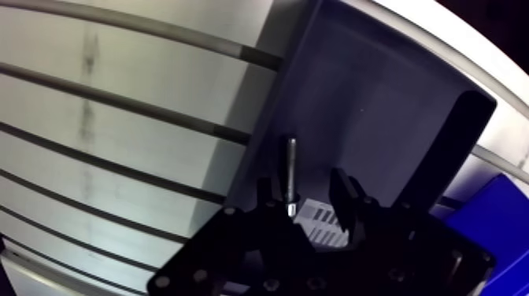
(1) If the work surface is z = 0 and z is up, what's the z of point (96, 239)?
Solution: Approximately 0 mm
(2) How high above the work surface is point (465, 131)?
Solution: Approximately 23 mm
